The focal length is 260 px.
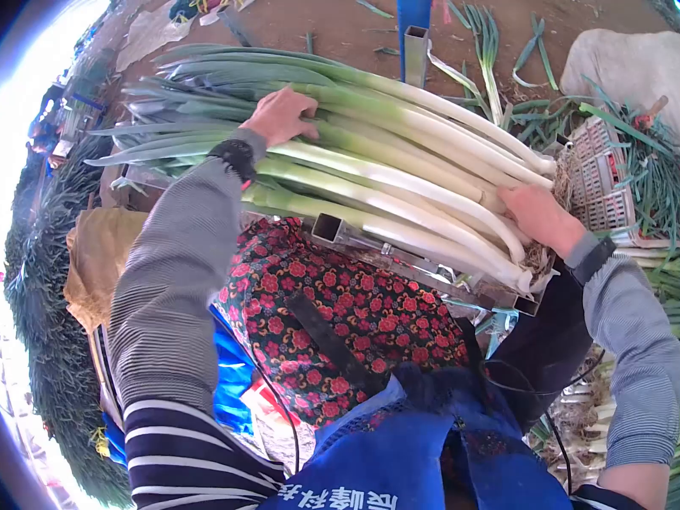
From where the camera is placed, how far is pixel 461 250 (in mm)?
332

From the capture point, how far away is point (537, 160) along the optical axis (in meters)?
0.31

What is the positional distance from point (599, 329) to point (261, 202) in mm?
487

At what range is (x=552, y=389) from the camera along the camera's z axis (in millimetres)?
265

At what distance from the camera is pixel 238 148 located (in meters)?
0.26

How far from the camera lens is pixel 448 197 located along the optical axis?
13.06 inches

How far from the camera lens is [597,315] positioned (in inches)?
7.04

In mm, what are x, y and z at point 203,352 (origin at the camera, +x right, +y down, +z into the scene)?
(-101, 69, 162)

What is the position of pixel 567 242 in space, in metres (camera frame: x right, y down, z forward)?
(0.271, -0.018, 0.227)

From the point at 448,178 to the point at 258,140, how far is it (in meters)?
0.28

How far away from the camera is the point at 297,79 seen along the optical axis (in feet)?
1.20

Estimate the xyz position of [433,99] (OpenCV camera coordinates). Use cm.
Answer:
(14.0, -25.0, 34.4)

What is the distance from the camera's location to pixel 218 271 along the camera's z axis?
23.6 centimetres

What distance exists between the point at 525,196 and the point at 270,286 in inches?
14.54

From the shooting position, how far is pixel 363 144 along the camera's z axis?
386 mm

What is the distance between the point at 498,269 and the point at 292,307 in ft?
0.94
